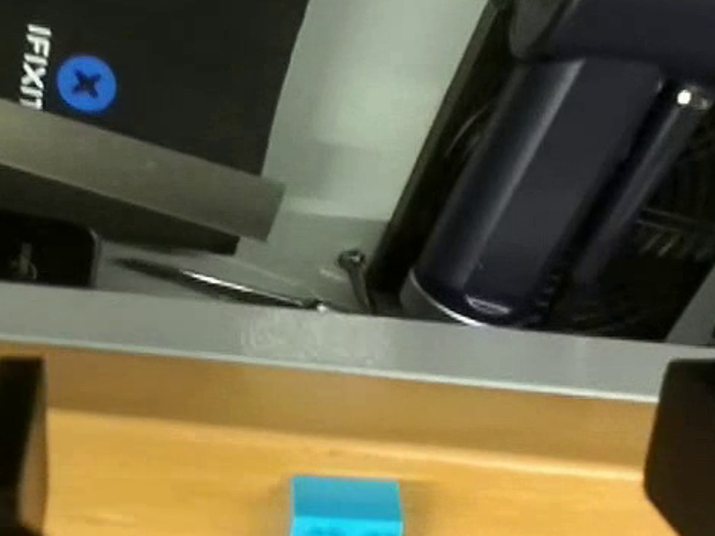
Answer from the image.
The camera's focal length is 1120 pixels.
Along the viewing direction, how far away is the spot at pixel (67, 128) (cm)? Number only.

41.0

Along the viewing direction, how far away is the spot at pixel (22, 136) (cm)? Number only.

41.1

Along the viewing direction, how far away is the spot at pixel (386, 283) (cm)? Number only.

48.4

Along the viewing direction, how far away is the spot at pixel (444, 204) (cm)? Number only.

46.2

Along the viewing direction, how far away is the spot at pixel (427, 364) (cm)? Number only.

39.2

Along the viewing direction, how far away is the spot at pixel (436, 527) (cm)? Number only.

37.0

